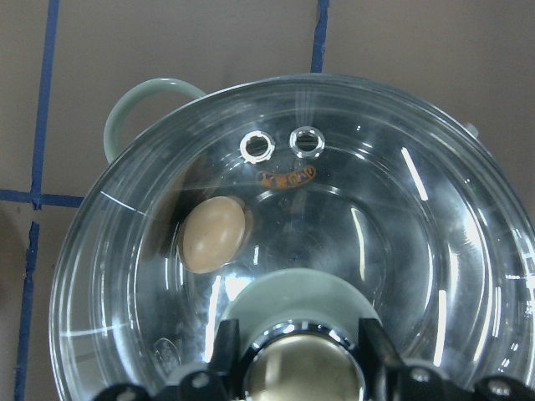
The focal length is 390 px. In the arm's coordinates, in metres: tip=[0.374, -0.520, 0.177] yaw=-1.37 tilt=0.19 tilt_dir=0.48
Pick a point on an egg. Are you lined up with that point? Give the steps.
Egg: pixel (214, 227)
Going straight down, the gripper lands at: (297, 340)
Offset right in the image ≈ -0.055 m
Offset up in the image ≈ 0.048 m
Image right, in the arm's axes = (cos(yaw), sin(yaw)) = (cos(-1.37), sin(-1.37)) = (0.199, -0.980)
Image up, in the arm's axes = (-sin(yaw), cos(yaw)) = (0.980, 0.199)
Move = offset right × image right + offset up × image up = -0.055 × (0.199, -0.980) + 0.048 × (0.980, 0.199) = (0.036, 0.063) m
New position = tip + move = (0.374, -0.520) + (0.036, 0.063) = (0.410, -0.457) m
Length of the move = √(0.036² + 0.063²) = 0.073 m
Lined up (within 0.02 m)? 0.073 ≥ 0.02, so no
